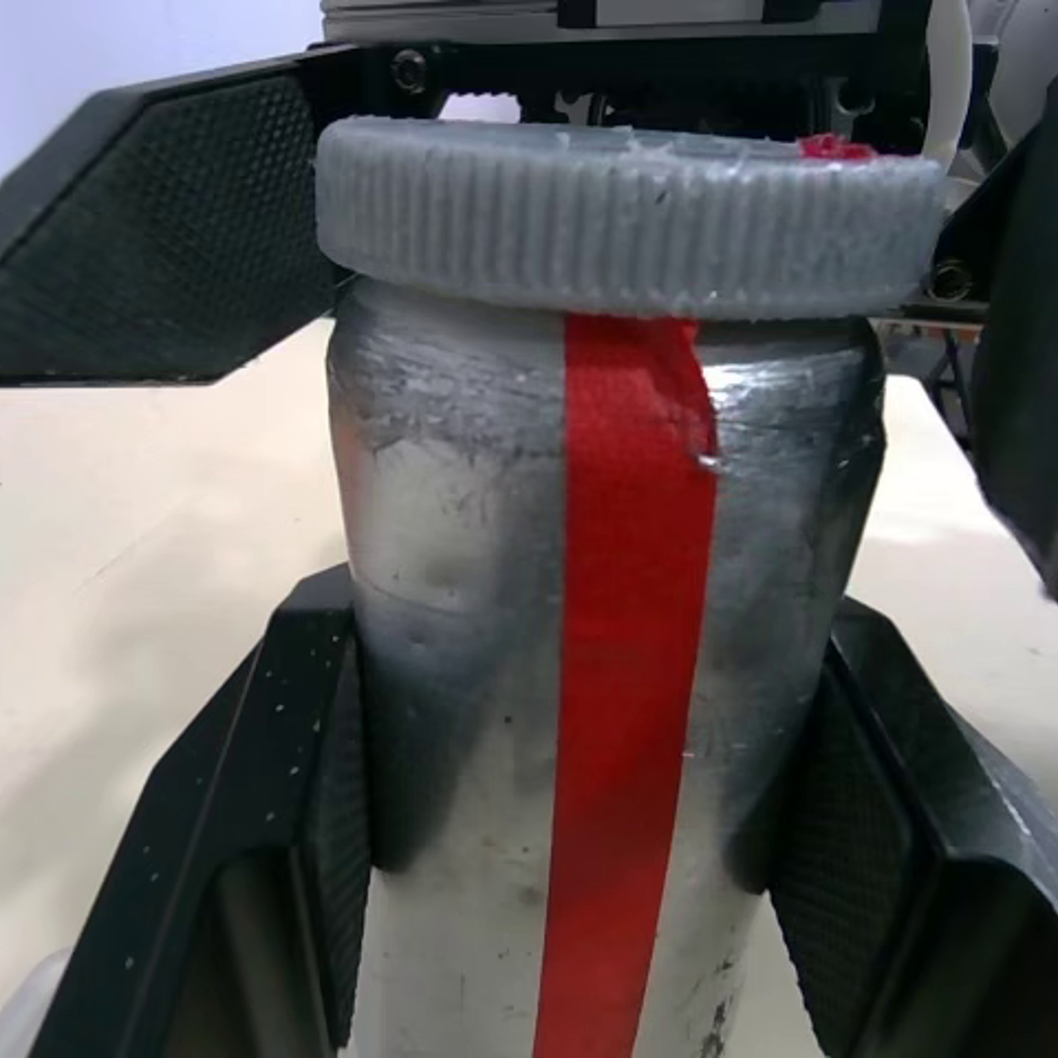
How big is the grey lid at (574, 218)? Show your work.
Actual size ≈ 4.4 cm
Edge pixels: (318, 206), (934, 237)
Apparent size = √((934 − 318)² + (237 − 206)²) = 617 px
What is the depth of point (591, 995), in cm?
7.6
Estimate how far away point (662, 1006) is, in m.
0.078
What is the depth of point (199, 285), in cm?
6.7
